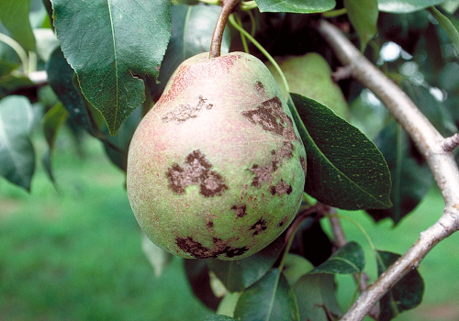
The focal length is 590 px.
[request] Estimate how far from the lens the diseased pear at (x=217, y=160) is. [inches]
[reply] 8.4
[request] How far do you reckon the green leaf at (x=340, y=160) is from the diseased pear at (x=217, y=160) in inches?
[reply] 2.8
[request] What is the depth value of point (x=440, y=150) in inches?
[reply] 10.5
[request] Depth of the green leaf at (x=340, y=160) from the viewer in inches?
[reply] 10.2
